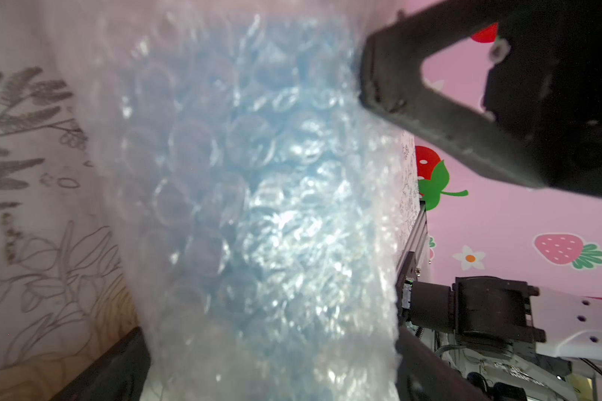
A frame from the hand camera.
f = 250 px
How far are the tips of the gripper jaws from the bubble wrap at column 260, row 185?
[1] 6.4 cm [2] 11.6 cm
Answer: [1] 6.4 cm
